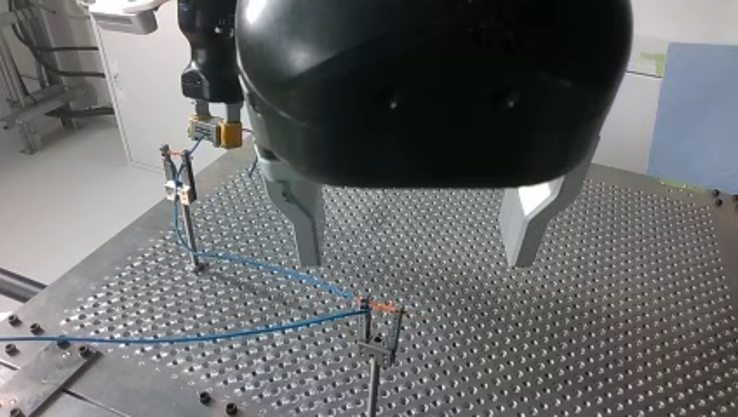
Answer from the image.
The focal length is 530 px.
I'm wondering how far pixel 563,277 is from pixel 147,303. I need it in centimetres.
51.1 cm
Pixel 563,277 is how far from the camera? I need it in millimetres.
686 mm
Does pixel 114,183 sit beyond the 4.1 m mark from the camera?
Nope
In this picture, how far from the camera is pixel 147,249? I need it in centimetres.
68.4 cm
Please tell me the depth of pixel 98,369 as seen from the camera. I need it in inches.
21.0 in
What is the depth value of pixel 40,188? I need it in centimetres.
194.8 cm
